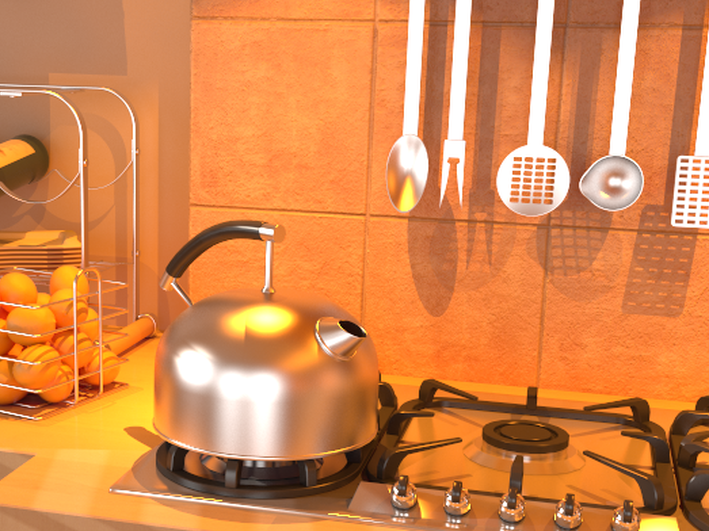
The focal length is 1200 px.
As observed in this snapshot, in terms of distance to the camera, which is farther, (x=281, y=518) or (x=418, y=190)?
(x=418, y=190)

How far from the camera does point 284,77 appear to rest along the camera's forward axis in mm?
1650

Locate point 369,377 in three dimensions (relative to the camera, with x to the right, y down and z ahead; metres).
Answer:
(0.02, 0.11, 1.23)

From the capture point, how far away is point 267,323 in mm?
1193

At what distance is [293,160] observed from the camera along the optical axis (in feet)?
5.46

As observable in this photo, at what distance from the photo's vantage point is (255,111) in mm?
1665

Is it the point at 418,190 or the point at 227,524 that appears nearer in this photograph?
the point at 227,524

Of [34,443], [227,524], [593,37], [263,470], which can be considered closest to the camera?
[227,524]

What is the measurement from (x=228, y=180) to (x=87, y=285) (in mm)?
263

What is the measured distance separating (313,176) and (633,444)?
56 cm

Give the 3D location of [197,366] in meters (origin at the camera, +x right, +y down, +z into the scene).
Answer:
(-0.16, 0.10, 1.18)

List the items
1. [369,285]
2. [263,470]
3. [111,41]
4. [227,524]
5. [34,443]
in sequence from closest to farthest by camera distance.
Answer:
[227,524]
[263,470]
[34,443]
[369,285]
[111,41]

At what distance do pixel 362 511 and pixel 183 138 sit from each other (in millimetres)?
860

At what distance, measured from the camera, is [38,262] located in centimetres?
167

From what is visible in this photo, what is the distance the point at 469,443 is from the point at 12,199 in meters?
0.93

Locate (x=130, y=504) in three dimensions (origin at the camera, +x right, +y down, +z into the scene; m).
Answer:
(-0.22, 0.23, 1.16)

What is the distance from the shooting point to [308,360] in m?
1.18

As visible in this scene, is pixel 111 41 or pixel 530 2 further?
pixel 111 41

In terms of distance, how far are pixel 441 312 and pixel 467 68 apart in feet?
1.08

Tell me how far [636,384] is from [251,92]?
65cm

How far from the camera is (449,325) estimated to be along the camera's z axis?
1.66 m

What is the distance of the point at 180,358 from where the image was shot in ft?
3.93

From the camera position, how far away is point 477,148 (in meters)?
1.62
